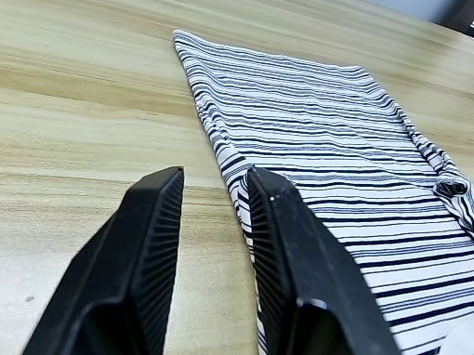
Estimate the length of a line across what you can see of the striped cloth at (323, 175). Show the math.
Actual size: about 36.8 cm
Edges: (186, 32), (462, 320)
Apparent size = sqrt((462 - 186)^2 + (320 - 32)^2) = 399 px
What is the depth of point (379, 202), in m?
0.243
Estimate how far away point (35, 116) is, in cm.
19.9
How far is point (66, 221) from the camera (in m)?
0.156
